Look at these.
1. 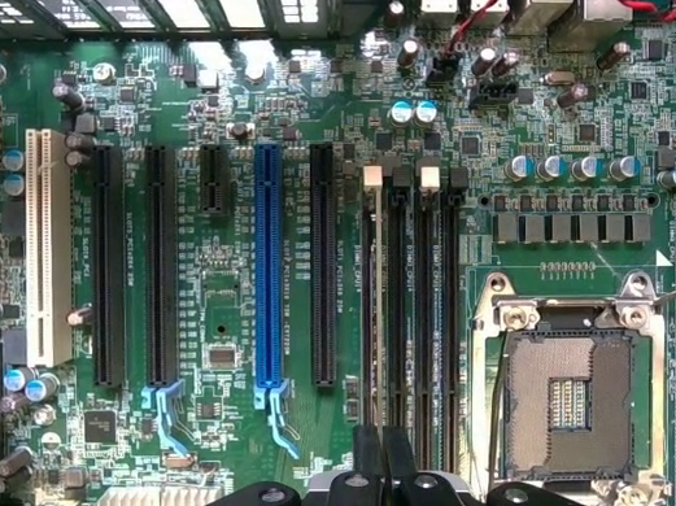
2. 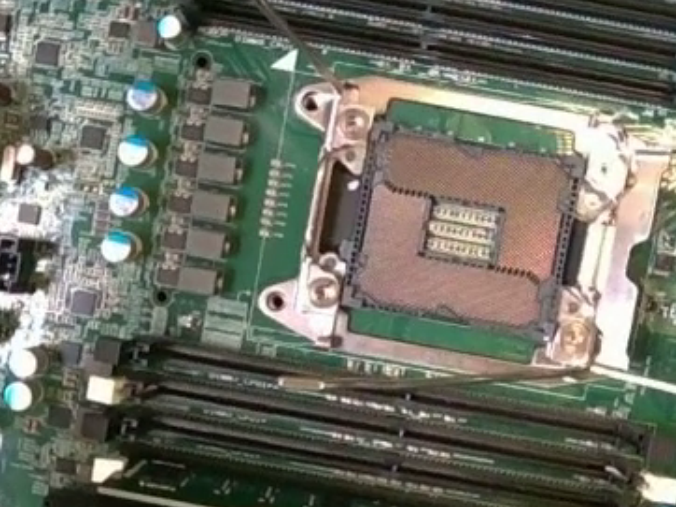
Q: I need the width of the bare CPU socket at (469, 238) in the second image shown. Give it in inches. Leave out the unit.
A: 3.4
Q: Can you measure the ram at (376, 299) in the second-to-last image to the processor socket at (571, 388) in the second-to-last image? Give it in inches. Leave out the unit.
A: 3.3
